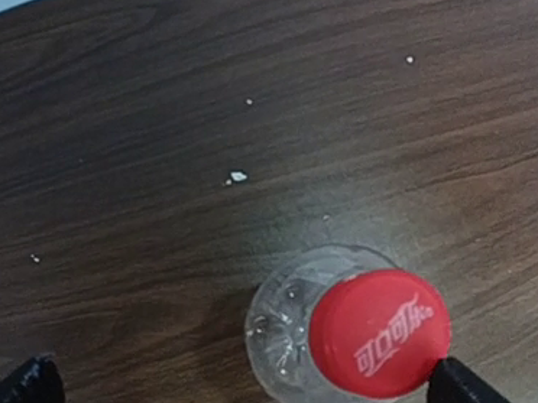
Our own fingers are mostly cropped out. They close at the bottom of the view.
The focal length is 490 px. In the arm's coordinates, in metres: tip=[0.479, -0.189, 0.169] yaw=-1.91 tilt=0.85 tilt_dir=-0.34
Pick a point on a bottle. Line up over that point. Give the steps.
Bottle: at (347, 331)
Where the gripper would land: (245, 361)
Offset right in the picture ≈ 0.022 m
Offset up in the picture ≈ 0.012 m
Picture right, in the arm's axes = (cos(yaw), sin(yaw)) = (cos(-1.91), sin(-1.91)) = (-0.333, -0.943)
Picture up, in the arm's axes = (-sin(yaw), cos(yaw)) = (0.943, -0.333)
Move = offset right × picture right + offset up × picture up = 0.022 × (-0.333, -0.943) + 0.012 × (0.943, -0.333) = (0.004, -0.025) m
New position = tip + move = (0.479, -0.189) + (0.004, -0.025) = (0.483, -0.214) m
Length of the move = √(0.004² + (-0.025)²) = 0.025 m
Lined up to begin with (within 0.02 m)? 0.025 ≥ 0.02, so no
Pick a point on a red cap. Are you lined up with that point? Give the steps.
Red cap: at (379, 335)
Where the gripper would land: (245, 361)
Offset right in the picture ≈ 0.028 m
Offset up in the picture ≈ 0.011 m
Picture right, in the arm's axes = (cos(yaw), sin(yaw)) = (cos(-1.91), sin(-1.91)) = (-0.333, -0.943)
Picture up, in the arm's axes = (-sin(yaw), cos(yaw)) = (0.943, -0.333)
Move = offset right × picture right + offset up × picture up = 0.028 × (-0.333, -0.943) + 0.011 × (0.943, -0.333) = (0.001, -0.030) m
New position = tip + move = (0.479, -0.189) + (0.001, -0.030) = (0.480, -0.219) m
Length of the move = √(0.001² + (-0.030)²) = 0.030 m
Lined up (within 0.02 m)? 0.030 ≥ 0.02, so no
